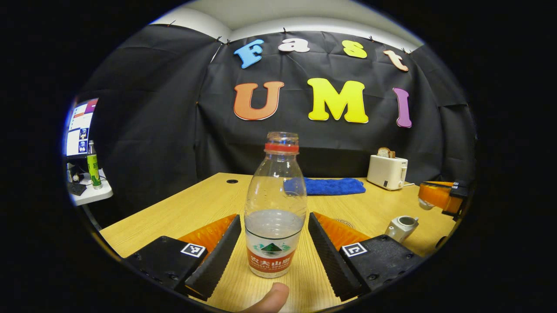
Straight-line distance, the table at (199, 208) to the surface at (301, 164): 52.6 centimeters.
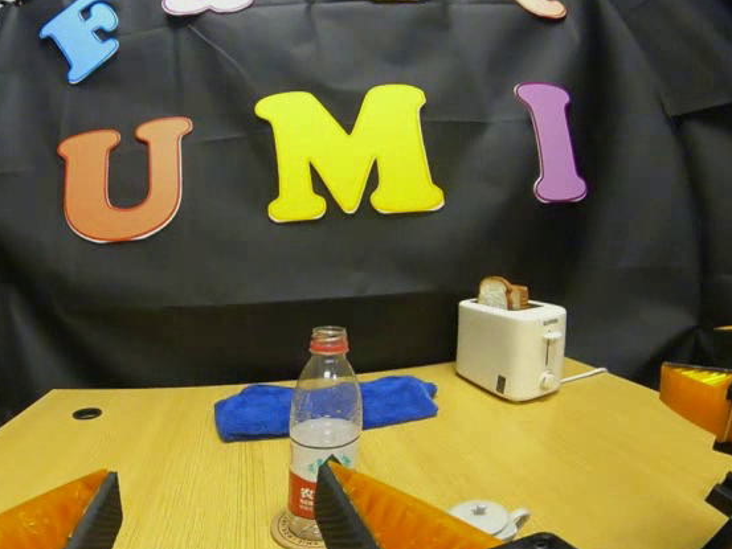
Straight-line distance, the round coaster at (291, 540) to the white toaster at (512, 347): 47.5 centimeters.
